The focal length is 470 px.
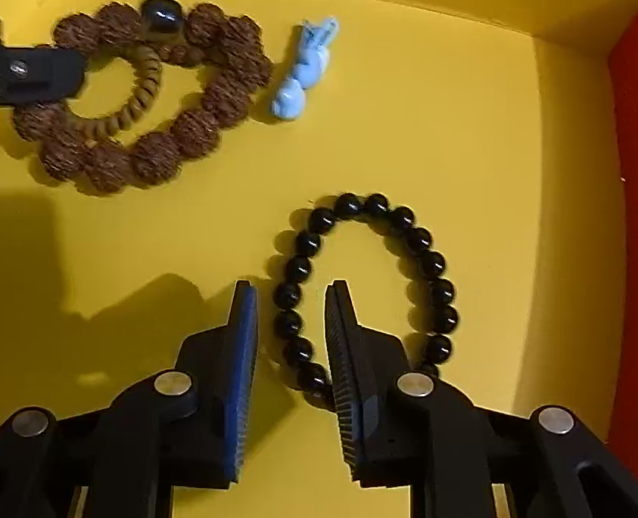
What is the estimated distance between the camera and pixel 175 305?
6.18 inches

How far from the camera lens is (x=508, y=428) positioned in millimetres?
75

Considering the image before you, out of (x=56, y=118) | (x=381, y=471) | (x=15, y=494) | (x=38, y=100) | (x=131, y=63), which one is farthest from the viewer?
(x=131, y=63)

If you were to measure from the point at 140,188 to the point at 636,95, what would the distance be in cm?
21.5

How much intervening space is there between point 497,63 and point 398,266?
0.107 m

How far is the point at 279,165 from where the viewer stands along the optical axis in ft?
0.566

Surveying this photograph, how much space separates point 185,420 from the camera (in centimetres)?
7.4

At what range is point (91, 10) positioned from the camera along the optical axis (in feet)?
0.671

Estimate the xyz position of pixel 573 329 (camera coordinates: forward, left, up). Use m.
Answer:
(0.154, -0.093, -0.029)

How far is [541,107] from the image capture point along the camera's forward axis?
7.11 inches

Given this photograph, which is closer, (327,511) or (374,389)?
(374,389)

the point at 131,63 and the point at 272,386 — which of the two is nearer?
the point at 272,386

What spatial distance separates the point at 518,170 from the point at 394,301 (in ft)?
0.239

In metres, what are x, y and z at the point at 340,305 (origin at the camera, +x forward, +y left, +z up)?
(0.107, -0.005, -0.011)

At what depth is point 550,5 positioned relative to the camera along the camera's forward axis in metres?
0.175

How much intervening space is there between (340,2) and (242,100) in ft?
0.265

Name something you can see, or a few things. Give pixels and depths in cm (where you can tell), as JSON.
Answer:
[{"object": "dark round bead", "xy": [162, 17], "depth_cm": 16.8}, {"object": "black bead bracelet", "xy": [368, 292]}, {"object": "yellow box", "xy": [444, 118], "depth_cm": 17.9}]

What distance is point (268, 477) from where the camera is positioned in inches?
5.55
